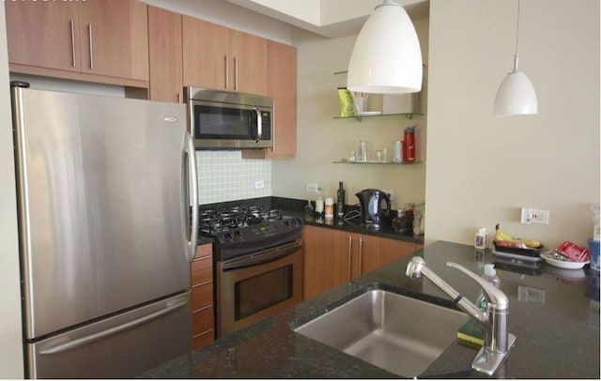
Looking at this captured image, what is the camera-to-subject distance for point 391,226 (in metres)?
3.00

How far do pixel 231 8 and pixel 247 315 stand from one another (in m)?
2.36

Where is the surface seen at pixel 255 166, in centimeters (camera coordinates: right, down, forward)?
(-40, -22, 373)

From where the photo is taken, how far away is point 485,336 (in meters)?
1.16

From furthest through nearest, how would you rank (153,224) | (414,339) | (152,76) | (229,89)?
(229,89)
(152,76)
(153,224)
(414,339)

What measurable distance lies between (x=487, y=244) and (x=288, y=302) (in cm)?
149

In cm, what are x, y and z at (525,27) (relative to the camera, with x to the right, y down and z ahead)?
(118, -86, 217)

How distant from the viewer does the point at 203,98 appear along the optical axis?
108 inches

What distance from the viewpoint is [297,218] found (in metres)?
3.19

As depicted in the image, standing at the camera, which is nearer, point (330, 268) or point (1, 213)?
point (1, 213)

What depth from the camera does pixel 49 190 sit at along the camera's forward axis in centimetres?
174

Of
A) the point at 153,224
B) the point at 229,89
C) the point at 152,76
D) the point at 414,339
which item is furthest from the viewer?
the point at 229,89

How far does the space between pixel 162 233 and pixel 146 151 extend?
432 mm

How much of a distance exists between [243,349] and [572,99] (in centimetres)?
199

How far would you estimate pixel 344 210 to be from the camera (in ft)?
11.1

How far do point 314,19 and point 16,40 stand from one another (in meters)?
1.85

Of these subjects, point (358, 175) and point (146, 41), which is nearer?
point (146, 41)

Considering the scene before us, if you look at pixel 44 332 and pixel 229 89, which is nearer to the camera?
pixel 44 332

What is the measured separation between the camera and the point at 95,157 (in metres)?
1.86

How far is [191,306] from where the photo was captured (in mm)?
2389

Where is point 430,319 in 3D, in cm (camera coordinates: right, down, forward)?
(50, 50, 160)

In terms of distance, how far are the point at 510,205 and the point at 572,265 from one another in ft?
1.48

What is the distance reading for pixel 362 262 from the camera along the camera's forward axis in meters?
2.83
